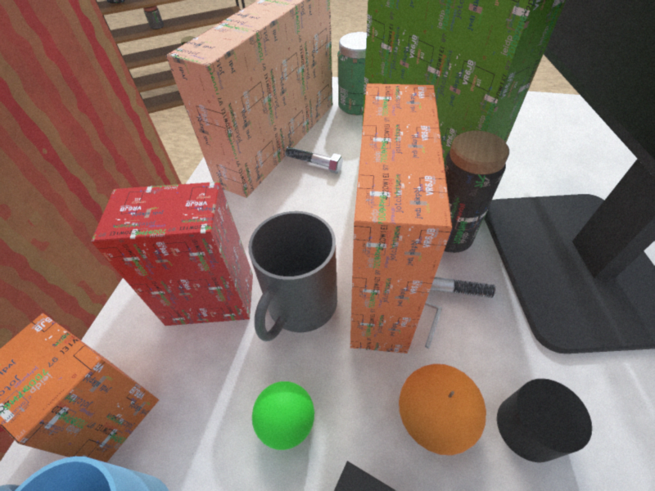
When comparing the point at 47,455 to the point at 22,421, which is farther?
the point at 47,455

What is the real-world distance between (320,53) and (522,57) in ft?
1.09

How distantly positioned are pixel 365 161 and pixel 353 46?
0.40 meters

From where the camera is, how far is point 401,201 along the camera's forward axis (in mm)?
237

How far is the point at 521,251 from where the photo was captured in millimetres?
444

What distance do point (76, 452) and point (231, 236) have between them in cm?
21.4

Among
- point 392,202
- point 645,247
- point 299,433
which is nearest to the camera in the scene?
point 392,202

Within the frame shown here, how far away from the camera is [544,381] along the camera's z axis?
310 millimetres

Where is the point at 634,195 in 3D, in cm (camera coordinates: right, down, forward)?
(30.1, -4.9, 35.5)

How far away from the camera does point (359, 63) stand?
0.58m

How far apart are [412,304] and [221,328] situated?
0.726 feet

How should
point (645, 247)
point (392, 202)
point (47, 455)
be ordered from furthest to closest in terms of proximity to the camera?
point (645, 247), point (47, 455), point (392, 202)

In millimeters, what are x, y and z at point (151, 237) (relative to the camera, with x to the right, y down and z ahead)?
(-141, -6, 291)

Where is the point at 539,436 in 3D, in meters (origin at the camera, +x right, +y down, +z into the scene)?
(0.166, 0.150, 0.284)

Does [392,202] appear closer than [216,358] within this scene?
Yes

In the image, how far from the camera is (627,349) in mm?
371

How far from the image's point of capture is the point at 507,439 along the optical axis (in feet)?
1.05

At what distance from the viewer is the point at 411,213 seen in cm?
23.0

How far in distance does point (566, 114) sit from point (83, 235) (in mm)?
990

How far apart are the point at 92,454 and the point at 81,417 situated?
0.05 meters

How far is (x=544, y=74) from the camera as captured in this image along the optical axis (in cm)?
229.9

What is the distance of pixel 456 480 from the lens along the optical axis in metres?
0.31
